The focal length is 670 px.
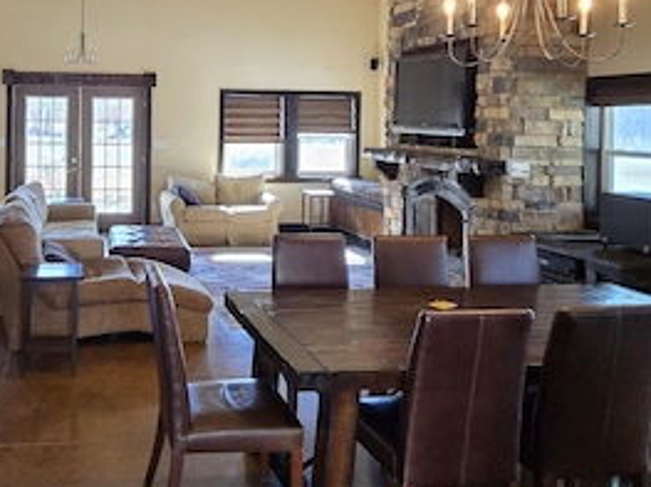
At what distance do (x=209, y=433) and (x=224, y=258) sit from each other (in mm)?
4912

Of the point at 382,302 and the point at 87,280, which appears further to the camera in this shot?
the point at 87,280

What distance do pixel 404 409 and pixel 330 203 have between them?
22.5 ft

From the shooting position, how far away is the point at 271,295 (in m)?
3.32

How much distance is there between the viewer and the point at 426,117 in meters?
6.58

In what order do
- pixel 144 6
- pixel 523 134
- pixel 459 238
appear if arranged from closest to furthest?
pixel 523 134 → pixel 459 238 → pixel 144 6

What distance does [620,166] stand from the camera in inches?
232

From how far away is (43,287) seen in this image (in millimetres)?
4180

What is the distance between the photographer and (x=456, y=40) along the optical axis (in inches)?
234

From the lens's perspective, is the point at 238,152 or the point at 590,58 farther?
the point at 238,152

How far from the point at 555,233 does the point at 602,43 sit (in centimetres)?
152

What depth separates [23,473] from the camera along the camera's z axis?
2908mm

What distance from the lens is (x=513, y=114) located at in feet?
18.8

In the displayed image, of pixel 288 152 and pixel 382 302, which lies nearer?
pixel 382 302

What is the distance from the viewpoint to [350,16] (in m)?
9.28

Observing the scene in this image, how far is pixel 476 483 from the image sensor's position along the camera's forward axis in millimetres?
2645

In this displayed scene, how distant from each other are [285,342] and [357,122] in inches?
286

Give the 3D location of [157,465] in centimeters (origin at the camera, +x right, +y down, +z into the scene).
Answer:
(-74, 94, 298)

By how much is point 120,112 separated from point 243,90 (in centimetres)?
171

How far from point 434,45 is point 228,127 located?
133 inches

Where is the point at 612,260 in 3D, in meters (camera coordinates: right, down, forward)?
(1.73, 0.04, 5.02)

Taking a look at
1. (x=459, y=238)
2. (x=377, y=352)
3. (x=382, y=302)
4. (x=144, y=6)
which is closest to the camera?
(x=377, y=352)

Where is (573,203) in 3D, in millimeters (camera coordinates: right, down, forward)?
(1836, -381, 6013)
